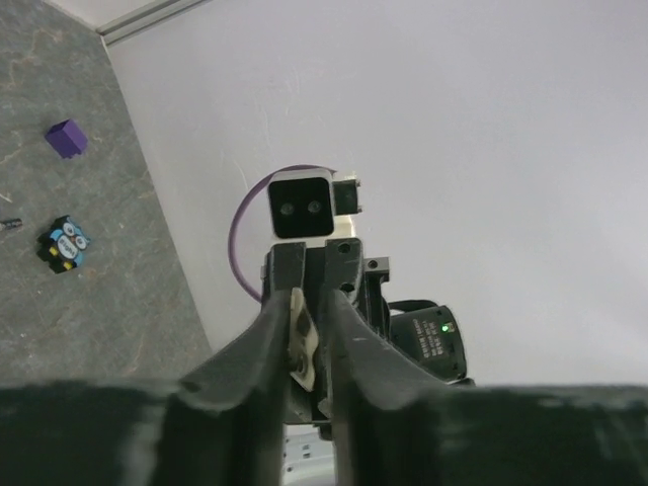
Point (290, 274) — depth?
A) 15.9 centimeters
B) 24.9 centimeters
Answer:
B
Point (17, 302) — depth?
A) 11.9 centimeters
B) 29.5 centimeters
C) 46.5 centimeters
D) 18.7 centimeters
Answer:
C
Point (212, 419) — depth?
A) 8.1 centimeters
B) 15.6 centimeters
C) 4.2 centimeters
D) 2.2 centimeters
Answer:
C
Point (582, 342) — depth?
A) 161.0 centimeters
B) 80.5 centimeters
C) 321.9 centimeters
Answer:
B
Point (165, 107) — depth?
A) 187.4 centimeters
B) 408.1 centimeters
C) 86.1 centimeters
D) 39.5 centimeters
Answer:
C
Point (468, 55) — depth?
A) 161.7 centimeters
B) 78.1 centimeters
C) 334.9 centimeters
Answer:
B
